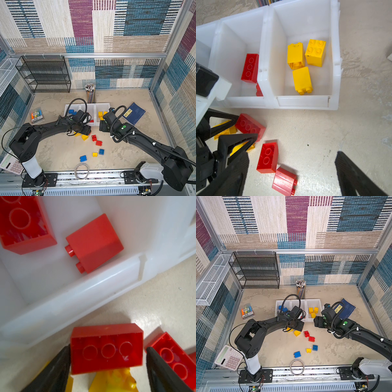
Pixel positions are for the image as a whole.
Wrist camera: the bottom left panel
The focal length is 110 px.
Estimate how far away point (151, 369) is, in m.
0.084
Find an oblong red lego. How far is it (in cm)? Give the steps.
Pixel: (110, 330)
Edge pixels: (70, 351), (143, 345)
Size in the image = √((143 − 70)² + (351 − 345)²) = 73 px
Real size ≈ 6.3 cm
Depth = focal length × real size / size in the image = 110 × 6.3 / 73 = 9.5 cm
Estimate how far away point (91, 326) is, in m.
0.111
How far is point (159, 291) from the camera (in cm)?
12.4
